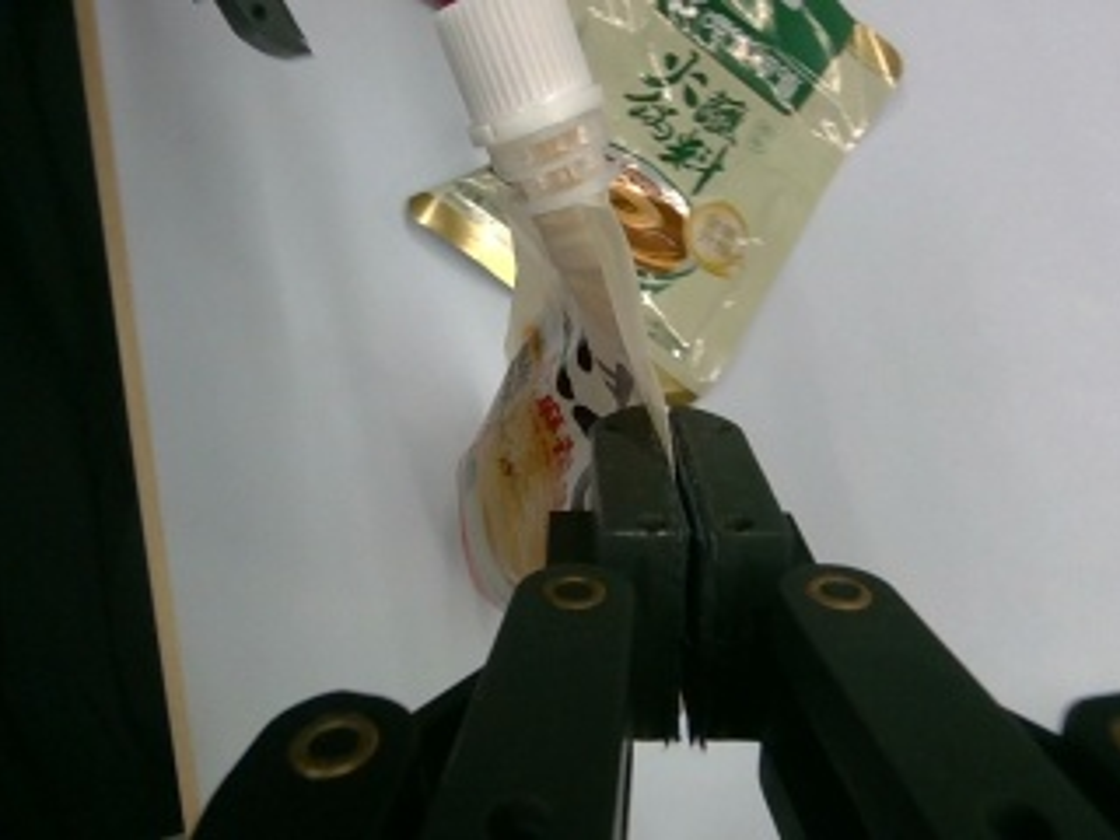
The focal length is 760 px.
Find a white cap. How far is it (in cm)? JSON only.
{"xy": [509, 43], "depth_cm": 9.3}
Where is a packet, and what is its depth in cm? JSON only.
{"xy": [747, 85], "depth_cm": 30.7}
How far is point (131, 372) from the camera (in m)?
0.25
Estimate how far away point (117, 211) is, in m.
0.26
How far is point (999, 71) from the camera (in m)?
0.34
